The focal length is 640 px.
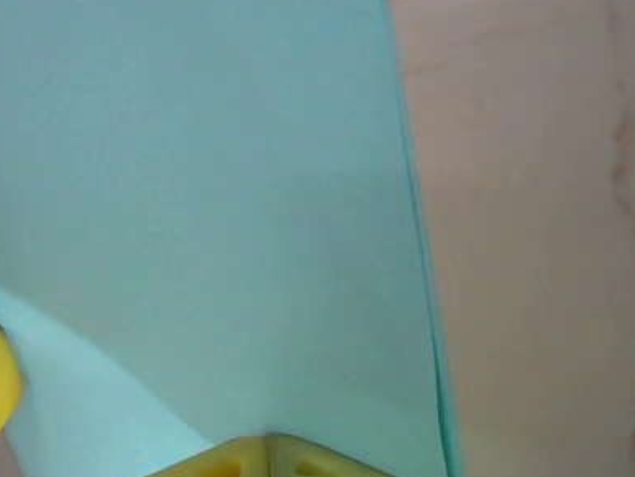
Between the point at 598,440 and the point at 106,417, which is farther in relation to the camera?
the point at 106,417

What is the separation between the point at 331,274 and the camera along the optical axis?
7.0 cm

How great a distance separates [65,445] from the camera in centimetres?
12.6

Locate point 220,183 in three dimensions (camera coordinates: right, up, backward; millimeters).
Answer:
(-11, 6, -73)

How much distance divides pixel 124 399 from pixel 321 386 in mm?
45

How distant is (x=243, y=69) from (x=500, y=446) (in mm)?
46

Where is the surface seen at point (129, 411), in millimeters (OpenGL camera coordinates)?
(-33, -30, -108)

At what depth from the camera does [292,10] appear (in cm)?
5.9

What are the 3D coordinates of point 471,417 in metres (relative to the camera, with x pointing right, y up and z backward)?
(0.015, -0.018, -0.066)

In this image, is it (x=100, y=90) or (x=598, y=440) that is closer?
(x=598, y=440)

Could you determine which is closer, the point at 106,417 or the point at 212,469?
the point at 212,469

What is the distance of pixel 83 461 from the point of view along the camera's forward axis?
0.12 metres

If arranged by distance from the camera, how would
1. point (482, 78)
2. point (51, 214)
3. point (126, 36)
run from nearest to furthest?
1. point (482, 78)
2. point (126, 36)
3. point (51, 214)

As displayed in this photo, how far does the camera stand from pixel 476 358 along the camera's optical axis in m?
0.06

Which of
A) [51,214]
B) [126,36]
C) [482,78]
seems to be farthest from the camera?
[51,214]

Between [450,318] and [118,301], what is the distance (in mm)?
55

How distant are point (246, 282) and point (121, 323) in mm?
31

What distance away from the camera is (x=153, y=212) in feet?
0.27

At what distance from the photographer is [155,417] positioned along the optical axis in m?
0.10

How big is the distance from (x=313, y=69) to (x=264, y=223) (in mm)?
19

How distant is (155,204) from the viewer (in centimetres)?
8.2

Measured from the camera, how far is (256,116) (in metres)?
0.07

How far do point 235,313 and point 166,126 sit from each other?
2.5cm
